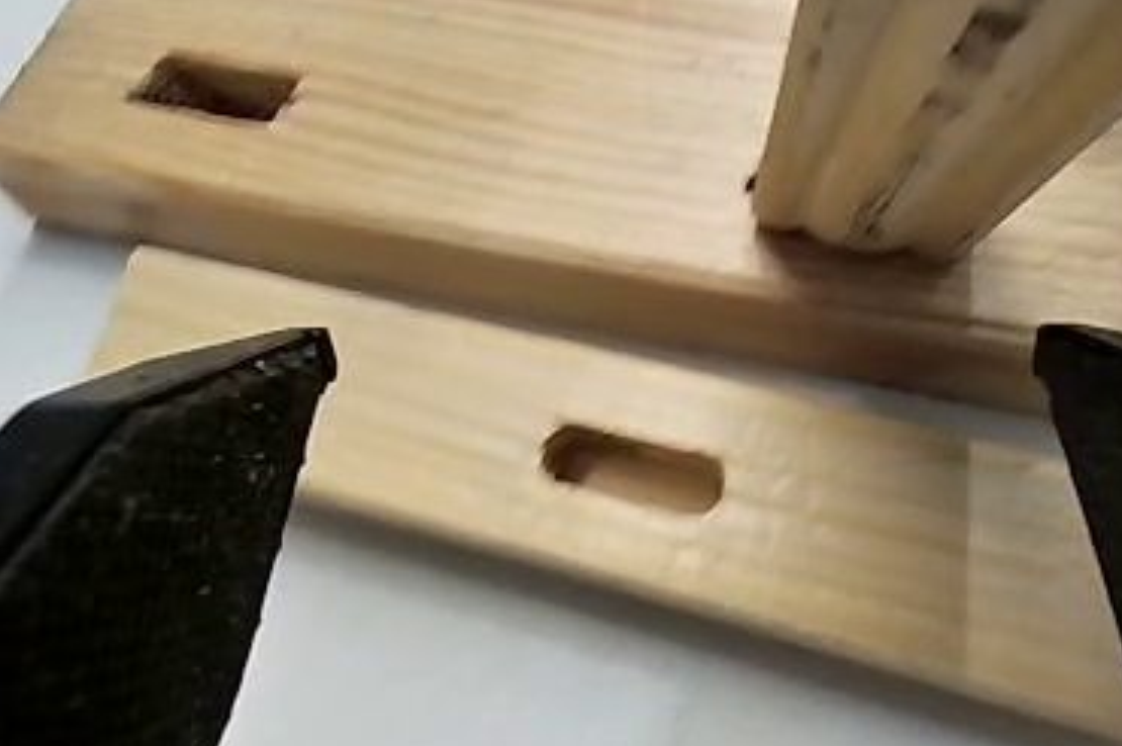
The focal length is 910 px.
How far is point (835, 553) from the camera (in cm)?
13.3
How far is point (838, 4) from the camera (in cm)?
9.7
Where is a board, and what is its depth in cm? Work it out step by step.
Location: (893, 547)
Edge pixels: (612, 587), (676, 369)
Span in the image = √((676 − 612)² + (587 − 369)²) = 227 px
Real span ≈ 3.5 cm
Depth = focal length × real span ÷ span in the image = 910 × 3.5 ÷ 227 = 14.0 cm
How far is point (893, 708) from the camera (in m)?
0.139
